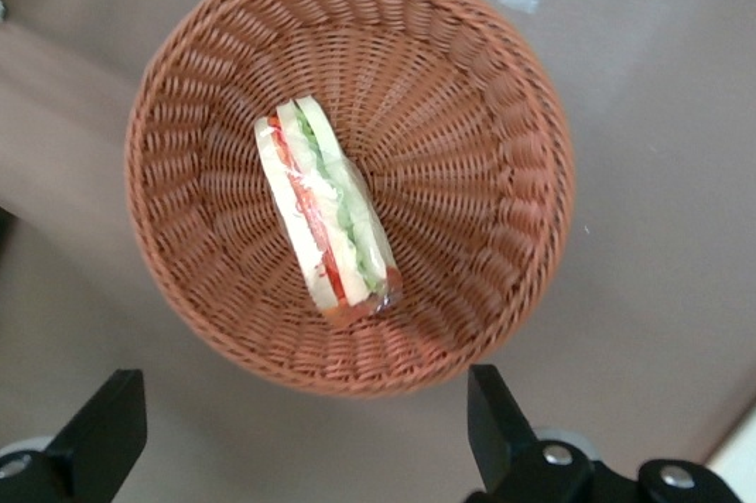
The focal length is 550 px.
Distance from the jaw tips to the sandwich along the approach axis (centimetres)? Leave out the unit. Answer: 16
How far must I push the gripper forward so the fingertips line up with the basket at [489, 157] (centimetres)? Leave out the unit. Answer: 23
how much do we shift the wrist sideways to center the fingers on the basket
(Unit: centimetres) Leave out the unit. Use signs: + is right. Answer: +12
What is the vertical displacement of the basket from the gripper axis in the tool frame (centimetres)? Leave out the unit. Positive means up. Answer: +3
